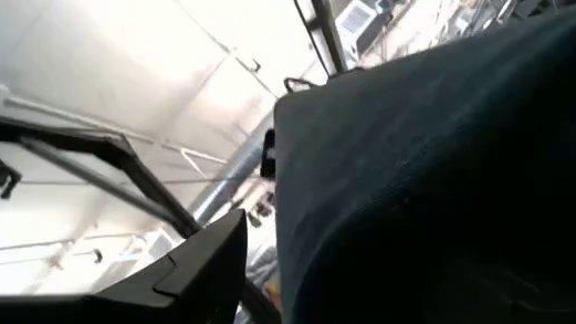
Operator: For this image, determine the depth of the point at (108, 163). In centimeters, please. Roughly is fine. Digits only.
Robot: 74
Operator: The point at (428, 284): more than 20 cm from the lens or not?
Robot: No.
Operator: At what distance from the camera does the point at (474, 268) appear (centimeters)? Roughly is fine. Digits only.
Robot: 7
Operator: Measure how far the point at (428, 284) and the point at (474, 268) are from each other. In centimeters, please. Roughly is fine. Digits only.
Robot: 2
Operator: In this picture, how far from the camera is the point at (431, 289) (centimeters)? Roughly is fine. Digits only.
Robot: 8
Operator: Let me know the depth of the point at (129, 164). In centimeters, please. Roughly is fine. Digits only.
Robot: 75
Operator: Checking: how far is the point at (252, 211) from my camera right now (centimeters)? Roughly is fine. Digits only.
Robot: 453
